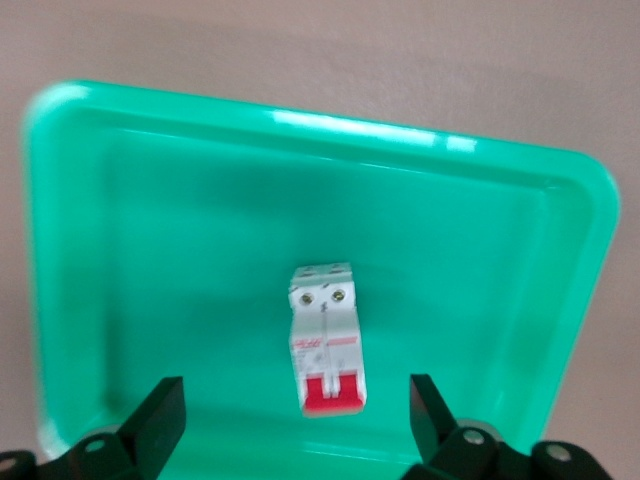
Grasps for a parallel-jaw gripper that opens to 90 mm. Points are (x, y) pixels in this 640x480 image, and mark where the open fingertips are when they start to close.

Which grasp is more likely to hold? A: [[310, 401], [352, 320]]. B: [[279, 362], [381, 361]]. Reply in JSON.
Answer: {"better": "B", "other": "finger_hits_object"}

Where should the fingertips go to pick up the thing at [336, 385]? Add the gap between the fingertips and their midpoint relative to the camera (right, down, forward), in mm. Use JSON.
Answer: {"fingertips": [[278, 339], [378, 328]], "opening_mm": 58, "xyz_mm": [3, 53, 223]}

